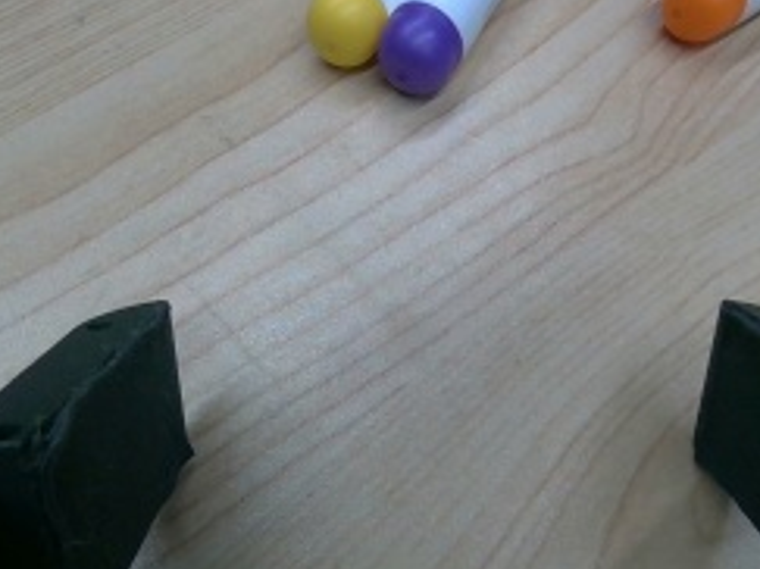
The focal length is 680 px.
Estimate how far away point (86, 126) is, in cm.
12.6
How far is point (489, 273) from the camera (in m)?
0.113
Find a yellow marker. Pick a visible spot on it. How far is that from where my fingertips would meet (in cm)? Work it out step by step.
Where the fingertips would meet: at (430, 339), depth ≈ 10.8 cm
Yellow marker: at (348, 39), depth ≈ 12.3 cm
Forward = object depth − fingertip depth = 12.3 − 10.8 = 1.5 cm
Right of the fingertips ≈ -1.4 cm
Down from the fingertips ≈ -5.5 cm
Total distance = √(forward² + right² + down²) = √(1.5² + (-1.4)² + (-5.5)²) = 5.9 cm
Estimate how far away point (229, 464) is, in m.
0.100
